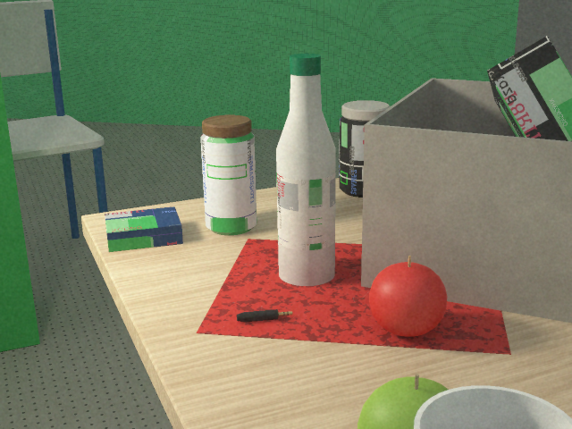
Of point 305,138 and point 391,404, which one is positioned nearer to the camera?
point 391,404

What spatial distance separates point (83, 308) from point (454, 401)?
6.490 feet

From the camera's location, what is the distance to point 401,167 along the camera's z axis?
0.72 m

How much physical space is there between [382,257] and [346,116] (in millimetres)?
310

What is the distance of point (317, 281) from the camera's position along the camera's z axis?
78.2cm

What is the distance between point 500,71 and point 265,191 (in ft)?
1.43

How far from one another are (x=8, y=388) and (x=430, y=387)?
1624mm

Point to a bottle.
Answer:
(306,181)

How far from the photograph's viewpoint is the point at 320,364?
0.64 meters

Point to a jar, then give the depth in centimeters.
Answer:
[229,174], 88.6 centimeters

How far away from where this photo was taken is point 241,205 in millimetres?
903

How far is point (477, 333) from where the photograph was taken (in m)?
0.68

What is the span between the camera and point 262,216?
0.98 metres

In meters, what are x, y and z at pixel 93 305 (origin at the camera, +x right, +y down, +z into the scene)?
(-0.583, 0.274, 2.291)

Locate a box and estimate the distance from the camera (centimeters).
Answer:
(534, 92), 71.2 centimeters

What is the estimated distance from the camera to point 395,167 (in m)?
0.72

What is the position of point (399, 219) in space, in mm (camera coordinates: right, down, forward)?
(110, 5, 738)

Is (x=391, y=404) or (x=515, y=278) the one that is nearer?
(x=391, y=404)

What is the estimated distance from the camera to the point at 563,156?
655 millimetres

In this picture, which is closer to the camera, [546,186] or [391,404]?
[391,404]
